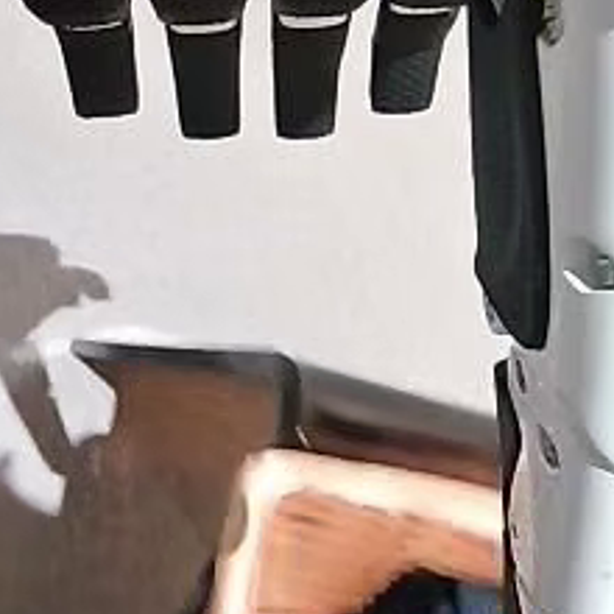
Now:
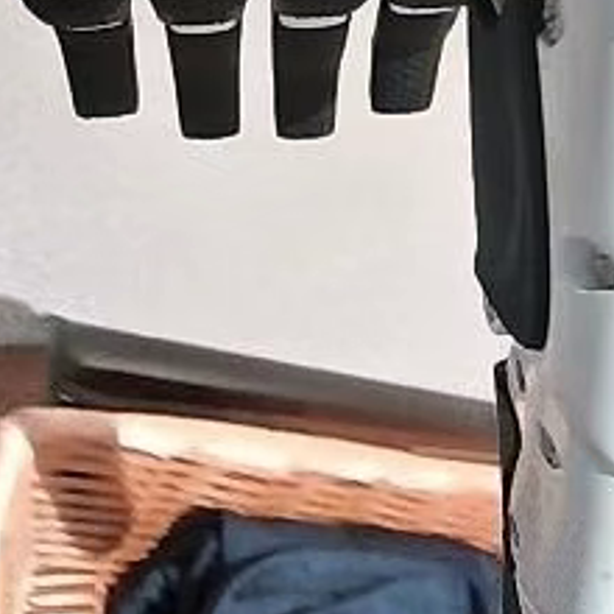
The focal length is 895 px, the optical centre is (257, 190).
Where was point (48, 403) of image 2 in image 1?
[283, 445]
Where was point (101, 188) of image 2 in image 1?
[272, 200]
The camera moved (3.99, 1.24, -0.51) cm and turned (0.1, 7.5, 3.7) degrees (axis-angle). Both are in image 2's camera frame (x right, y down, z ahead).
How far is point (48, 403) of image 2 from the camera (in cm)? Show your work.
In image 1: (283, 445)
Lens distortion: small
Corrected for the turn = (283, 445) rotated by (-0.1, -7.5, -3.7) degrees = (182, 449)
Disparity in x = 182 - 48 = 134 px
Pixels from centre = 182 - 257 = -75 px
Depth = (focal length * move right - pixels from centre * move ahead) / disparity = (895 * 3.99 - (-75) * (-0.51)) / 134 = (3571.05 - 38.25) / 134 = 3532.8 / 134 = 26.4 cm
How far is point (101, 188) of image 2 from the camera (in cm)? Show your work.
In image 1: (272, 200)
Lens distortion: small
Corrected for the turn = (272, 200) rotated by (-0.1, -7.5, -3.7) degrees = (155, 204)
Disparity in x = 155 - 101 = 54 px
Pixels from centre = 155 - 257 = -102 px
Depth = (focal length * move right - pixels from centre * move ahead) / disparity = (895 * 3.99 - (-102) * (-0.51)) / 54 = (3571.05 - 52.02) / 54 = 3519.03 / 54 = 65.2 cm
